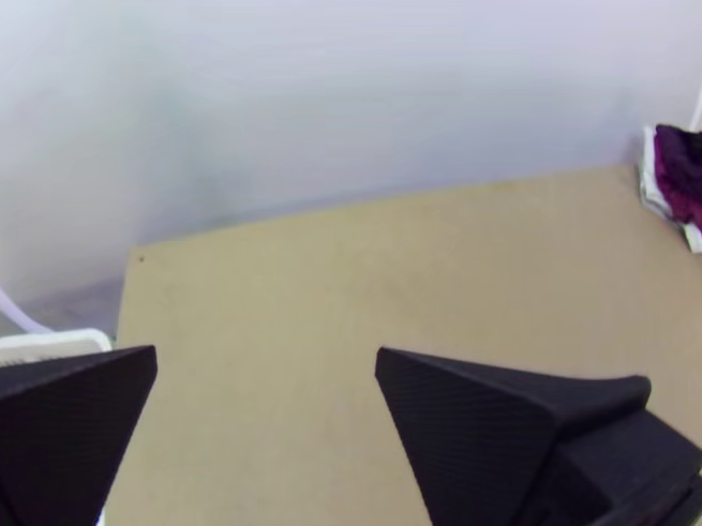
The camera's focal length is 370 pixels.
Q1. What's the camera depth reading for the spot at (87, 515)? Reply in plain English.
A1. Estimated at 5.1 cm.

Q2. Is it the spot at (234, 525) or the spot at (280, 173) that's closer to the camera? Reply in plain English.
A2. The spot at (234, 525) is nearer the lens.

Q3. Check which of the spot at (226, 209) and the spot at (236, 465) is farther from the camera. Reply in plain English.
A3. The spot at (226, 209).

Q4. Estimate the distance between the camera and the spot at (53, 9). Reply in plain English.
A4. I'd estimate 23.8 cm.

